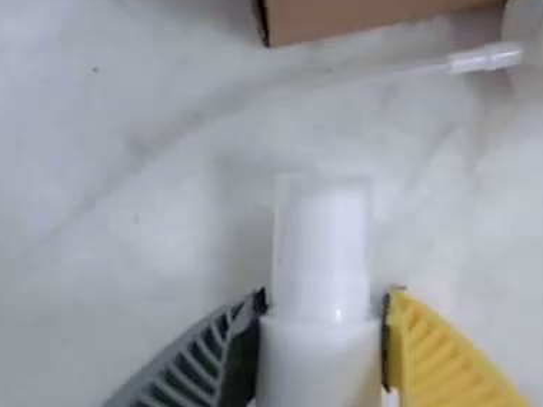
**From this vantage point, how far off is pixel [540, 89]? Report lengths in centimeters. Tell me briefly.**
Estimated at 13.3 cm.

**What is the distance between the camera and pixel [419, 160]? Report lengths in centimeters. Tell me briefly.**
About 14.1 cm.

**What's the distance from my viewpoint to pixel [5, 250]? Report lengths in centimeters. Tell me briefly.**
Depth: 13.7 cm.

**What distance is pixel [316, 259] from the camera at? Report lengths in centimeters. Tell me briefly.**
Looks like 11.8 cm.

**Camera-to-pixel [499, 274] range? Report lengths in centimeters. Answer in a sentence.**
It's about 13.7 cm away.

**If I'm looking through this camera, how far away is pixel [105, 192]? Report lengths in centimeters. Tell me briefly.**
About 13.8 cm from the camera.

**pixel [402, 99] further than 6 cm from cam
Write 1 for yes and 0 for no.**
1

